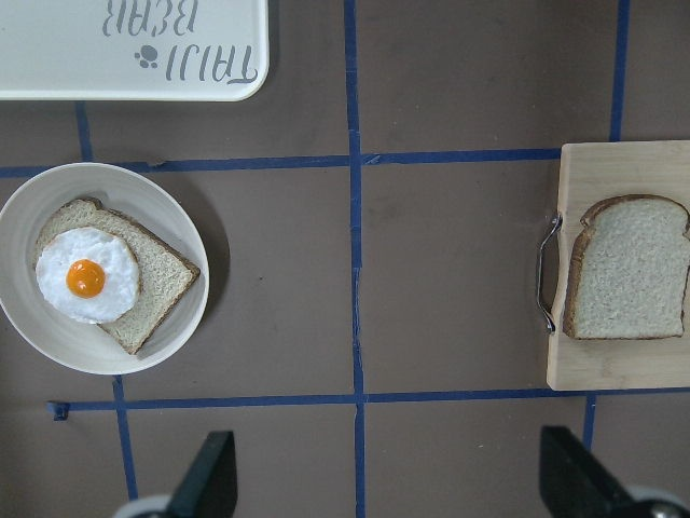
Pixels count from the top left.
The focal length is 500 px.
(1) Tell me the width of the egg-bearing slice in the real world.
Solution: Approx. 95 mm.
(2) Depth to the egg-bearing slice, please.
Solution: Approx. 452 mm.
